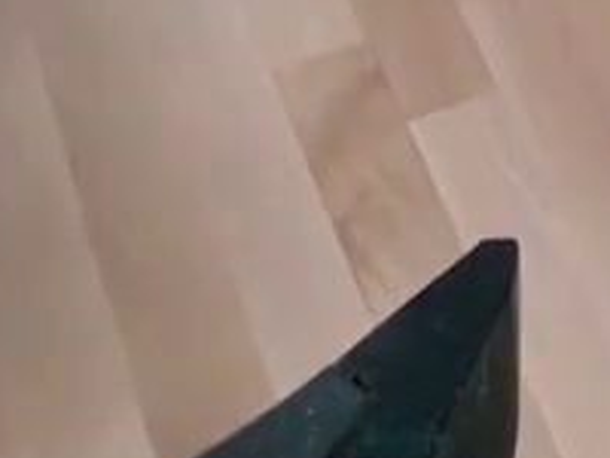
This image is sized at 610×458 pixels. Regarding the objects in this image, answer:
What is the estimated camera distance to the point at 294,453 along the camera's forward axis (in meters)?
0.066

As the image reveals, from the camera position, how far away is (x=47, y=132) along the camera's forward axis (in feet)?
1.507

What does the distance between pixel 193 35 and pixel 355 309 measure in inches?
5.99

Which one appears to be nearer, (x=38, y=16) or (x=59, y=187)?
(x=59, y=187)

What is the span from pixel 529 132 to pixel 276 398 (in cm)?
15.8

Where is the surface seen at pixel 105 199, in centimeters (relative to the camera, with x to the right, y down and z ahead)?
(-7.9, -1.3, 44.5)

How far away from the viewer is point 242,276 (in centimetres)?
42.6

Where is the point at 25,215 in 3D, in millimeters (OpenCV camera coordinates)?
(-109, -7, 444)

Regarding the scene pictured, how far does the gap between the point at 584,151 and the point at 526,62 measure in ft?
0.173

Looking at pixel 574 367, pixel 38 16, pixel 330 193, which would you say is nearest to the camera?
pixel 574 367

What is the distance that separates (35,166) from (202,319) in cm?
10.0

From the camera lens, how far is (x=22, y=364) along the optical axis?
419 mm

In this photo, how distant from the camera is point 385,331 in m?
0.082

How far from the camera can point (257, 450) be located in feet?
0.219

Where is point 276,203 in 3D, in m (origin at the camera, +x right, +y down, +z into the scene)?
(-0.010, -0.012, 0.438)

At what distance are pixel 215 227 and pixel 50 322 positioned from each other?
7.0 cm

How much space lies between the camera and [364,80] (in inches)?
18.08

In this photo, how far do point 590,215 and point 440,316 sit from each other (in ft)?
1.182

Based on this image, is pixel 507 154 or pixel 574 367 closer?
pixel 574 367

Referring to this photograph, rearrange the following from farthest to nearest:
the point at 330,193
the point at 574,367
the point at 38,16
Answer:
the point at 38,16 → the point at 330,193 → the point at 574,367

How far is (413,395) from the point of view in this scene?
0.071 m

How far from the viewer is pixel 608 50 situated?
0.458 metres
